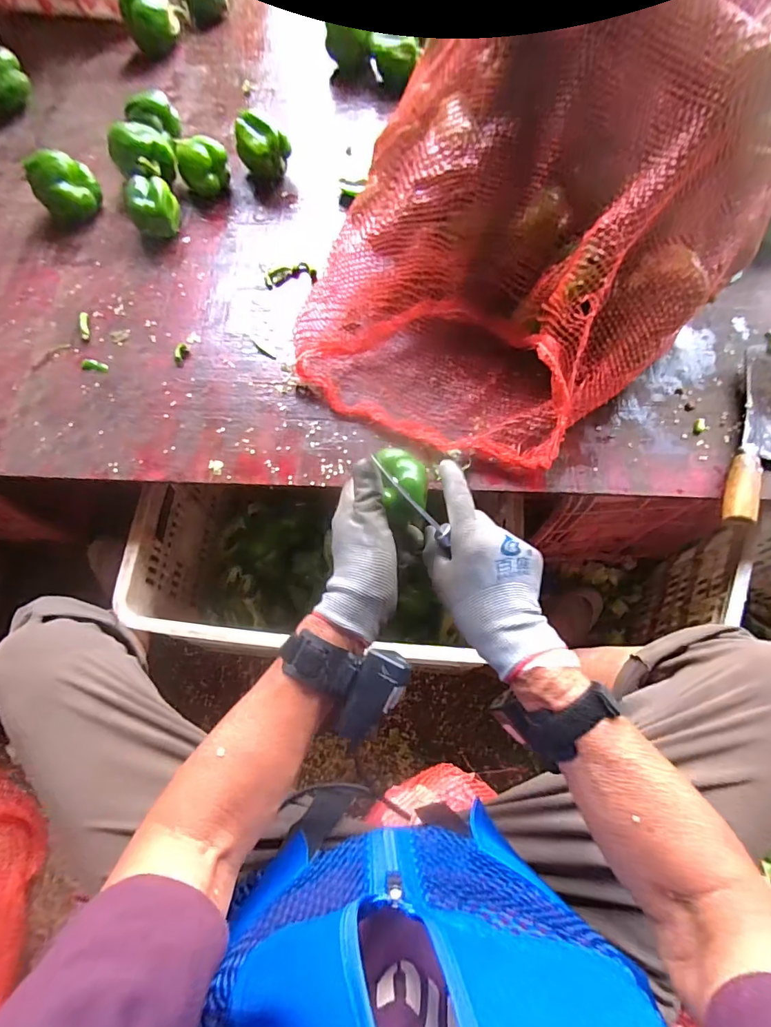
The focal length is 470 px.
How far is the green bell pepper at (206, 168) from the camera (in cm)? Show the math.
Endpoints: (203, 135), (203, 201)
Actual size ≈ 10.0 cm
Size in the image = 201 − 135 = 66 px
Depth = focal length × actual size / size in the image = 470 × 10.0 / 66 = 71.2 cm
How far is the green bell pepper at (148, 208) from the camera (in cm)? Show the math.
Endpoints: (153, 174), (153, 241)
Actual size ≈ 9.7 cm
Size in the image = 241 − 174 = 67 px
Depth = focal length × actual size / size in the image = 470 × 9.7 / 67 = 68.0 cm
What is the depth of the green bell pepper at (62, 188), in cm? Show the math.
Endpoints: (37, 150), (90, 222)
Actual size ≈ 13.1 cm
Size in the image = √((90 − 37)² + (222 − 150)²) = 89 px
Depth = focal length × actual size / size in the image = 470 × 13.1 / 89 = 69.2 cm
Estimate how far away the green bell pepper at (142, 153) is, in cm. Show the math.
Endpoints: (108, 153), (175, 153)
Actual size ≈ 9.9 cm
Size in the image = 175 − 108 = 67 px
Depth = focal length × actual size / size in the image = 470 × 9.9 / 67 = 69.4 cm
